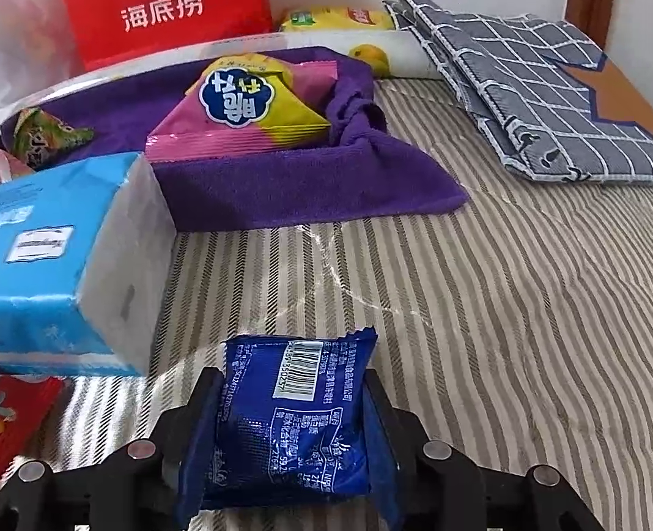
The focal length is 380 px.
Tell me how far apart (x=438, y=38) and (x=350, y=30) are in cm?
10.4

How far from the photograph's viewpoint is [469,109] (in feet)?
0.84

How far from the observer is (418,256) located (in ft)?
0.58

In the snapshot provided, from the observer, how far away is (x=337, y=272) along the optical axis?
0.556 ft

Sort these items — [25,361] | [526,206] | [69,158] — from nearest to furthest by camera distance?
[25,361] < [526,206] < [69,158]

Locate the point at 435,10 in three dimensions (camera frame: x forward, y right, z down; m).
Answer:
(0.290, 0.110, -0.243)

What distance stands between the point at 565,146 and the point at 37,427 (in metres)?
0.33

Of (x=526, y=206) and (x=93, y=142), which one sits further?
(x=93, y=142)

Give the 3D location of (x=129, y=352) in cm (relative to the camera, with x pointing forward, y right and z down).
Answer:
(11.9, -7.0, 3.1)

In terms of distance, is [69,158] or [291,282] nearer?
[291,282]

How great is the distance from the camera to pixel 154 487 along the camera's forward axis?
0.06 meters

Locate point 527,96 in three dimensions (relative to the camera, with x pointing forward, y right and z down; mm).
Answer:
(251, 165, -136)

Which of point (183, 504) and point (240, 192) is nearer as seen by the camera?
point (183, 504)

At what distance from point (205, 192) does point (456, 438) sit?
0.500 feet

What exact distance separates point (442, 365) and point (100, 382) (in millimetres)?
137

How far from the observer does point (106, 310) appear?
0.11 m

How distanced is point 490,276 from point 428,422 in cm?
7.9

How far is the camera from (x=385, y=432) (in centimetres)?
8.3

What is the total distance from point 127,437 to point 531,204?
242 millimetres

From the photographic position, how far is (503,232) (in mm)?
188

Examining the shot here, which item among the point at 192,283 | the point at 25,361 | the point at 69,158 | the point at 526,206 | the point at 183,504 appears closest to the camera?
the point at 183,504

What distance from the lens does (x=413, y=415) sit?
91 mm

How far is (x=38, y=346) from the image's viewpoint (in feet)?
0.34
